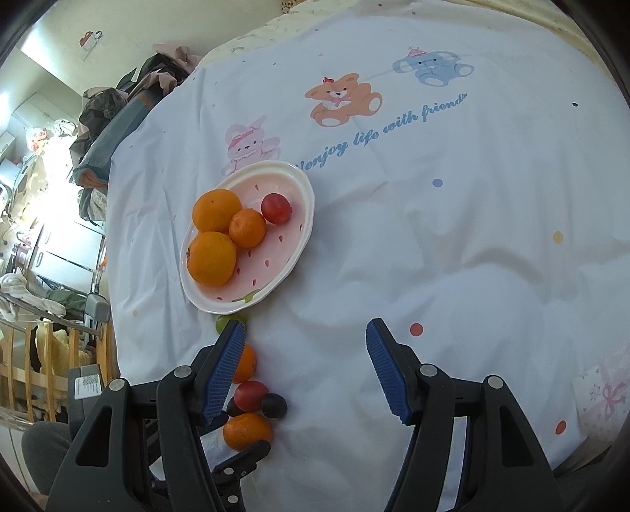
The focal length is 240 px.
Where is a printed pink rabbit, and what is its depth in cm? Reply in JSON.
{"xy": [248, 146], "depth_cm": 35.3}
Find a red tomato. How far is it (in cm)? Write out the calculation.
Position in the image: (274, 206)
Edges: (276, 193), (276, 224)
Apparent span = 224 - 193 = 31 px
Actual span ≈ 3.5 cm
Depth = focal length · actual span / apparent span = 240 · 3.5 / 31 = 27.1 cm
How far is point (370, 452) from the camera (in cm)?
13.2
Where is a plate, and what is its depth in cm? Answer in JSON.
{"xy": [261, 269], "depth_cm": 26.4}
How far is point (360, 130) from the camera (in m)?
0.26
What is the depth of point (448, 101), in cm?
21.2
